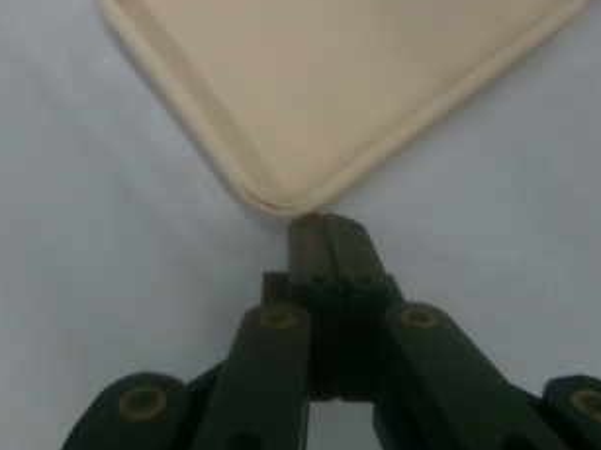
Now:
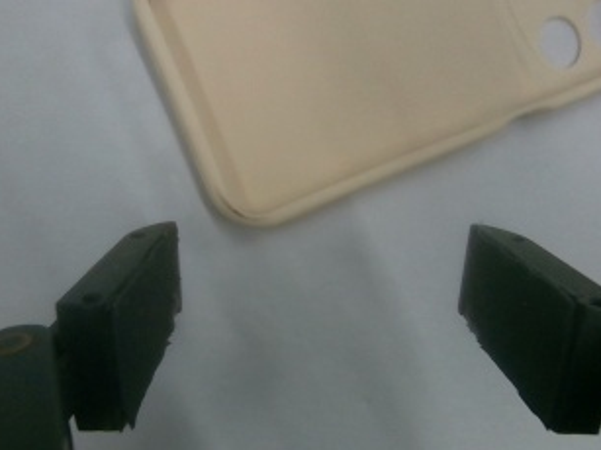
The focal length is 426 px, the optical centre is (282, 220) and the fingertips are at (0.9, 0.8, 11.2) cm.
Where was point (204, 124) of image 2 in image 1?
[214, 116]
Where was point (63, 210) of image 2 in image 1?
[92, 242]
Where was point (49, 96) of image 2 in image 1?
[45, 122]
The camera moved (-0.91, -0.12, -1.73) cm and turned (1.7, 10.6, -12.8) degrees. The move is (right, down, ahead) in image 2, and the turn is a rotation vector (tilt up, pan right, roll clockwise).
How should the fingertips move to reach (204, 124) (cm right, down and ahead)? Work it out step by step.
Match in image 1: (214, 116)
Lens distortion: small
Without the rotation = (214, 116) rotated by (-1.7, -10.6, 12.8) degrees = (156, 103)
Shift in x = 156 - 204 = -48 px
Pixels from centre = 156 - 282 = -126 px
Depth = (focal length * move right - pixels from centre * move ahead) / shift = (426 * (-0.91) - (-126) * (-1.73)) / (-48) = (-387.66 - 217.98) / (-48) = -605.64 / (-48) = 12.6 cm
Right of the camera = (x - centre x) * depth / focal length = (204 - 282) * 12.6 / 426 = -2.3 cm
Down from the camera = (y - centre y) * depth / focal length = (124 - 220) * 12.6 / 426 = -2.8 cm
Offset = (right, down, depth) - fingertips = (-2.3, -2.8, 12.6) - (0.9, 0.8, 11.2) = (-3.2, -3.6, 1.4) cm
Between the fingers? no
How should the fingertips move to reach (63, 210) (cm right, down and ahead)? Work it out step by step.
Match in image 1: (92, 242)
Lens distortion: small
Without the rotation = (92, 242) rotated by (-1.7, -10.6, 12.8) degrees = (-13, 201)
Shift in x = -13 - 63 = -76 px
Pixels from centre = -13 - 282 = -295 px
Depth = (focal length * move right - pixels from centre * move ahead) / shift = (426 * (-0.91) - (-295) * (-1.73)) / (-76) = (-387.66 - 510.35) / (-76) = -898.01 / (-76) = 11.8 cm
Right of the camera = (x - centre x) * depth / focal length = (63 - 282) * 11.8 / 426 = -6.1 cm
Down from the camera = (y - centre y) * depth / focal length = (210 - 220) * 11.8 / 426 = -0.3 cm
Offset = (right, down, depth) - fingertips = (-6.1, -0.3, 11.8) - (0.9, 0.8, 11.2) = (-7.0, -1.1, 0.6) cm
Between the fingers? no
